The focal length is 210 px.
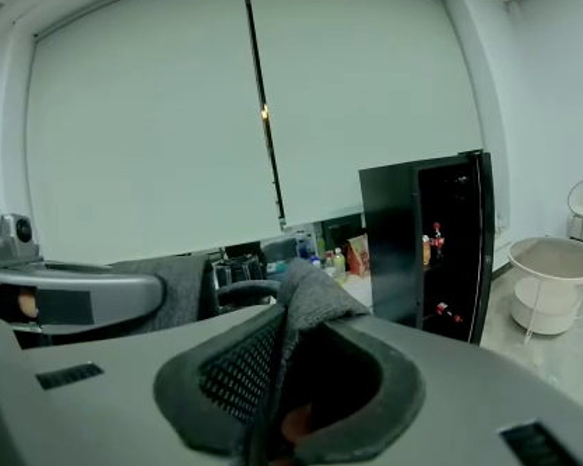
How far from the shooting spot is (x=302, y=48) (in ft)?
3.119

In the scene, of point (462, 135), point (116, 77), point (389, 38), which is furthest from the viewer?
point (462, 135)

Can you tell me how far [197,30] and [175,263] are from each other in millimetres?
1457

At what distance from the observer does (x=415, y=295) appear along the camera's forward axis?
2.349ft

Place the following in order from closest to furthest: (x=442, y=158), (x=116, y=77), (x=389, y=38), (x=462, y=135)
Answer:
(x=442, y=158), (x=116, y=77), (x=389, y=38), (x=462, y=135)

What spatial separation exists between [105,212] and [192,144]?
2.191 ft

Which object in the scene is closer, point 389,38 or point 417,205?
point 417,205

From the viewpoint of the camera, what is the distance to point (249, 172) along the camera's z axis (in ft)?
3.570

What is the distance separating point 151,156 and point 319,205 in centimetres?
98.1

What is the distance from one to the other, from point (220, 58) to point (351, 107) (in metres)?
0.820

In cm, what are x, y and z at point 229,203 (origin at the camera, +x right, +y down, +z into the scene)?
(-33.4, -15.4, 111.1)

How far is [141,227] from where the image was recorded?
3.502 feet

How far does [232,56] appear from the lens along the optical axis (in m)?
0.917

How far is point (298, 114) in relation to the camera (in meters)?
1.044

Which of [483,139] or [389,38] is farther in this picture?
[483,139]

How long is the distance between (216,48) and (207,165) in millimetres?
698

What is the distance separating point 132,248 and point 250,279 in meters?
0.730

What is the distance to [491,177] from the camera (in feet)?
2.039

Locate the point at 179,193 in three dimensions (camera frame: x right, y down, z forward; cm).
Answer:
(-60.9, -19.9, 106.0)

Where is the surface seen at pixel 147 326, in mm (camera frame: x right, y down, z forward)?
(-96, 66, 125)

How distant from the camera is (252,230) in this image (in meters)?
1.162

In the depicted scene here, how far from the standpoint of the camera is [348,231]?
1.604 metres

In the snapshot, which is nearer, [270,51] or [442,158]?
[442,158]
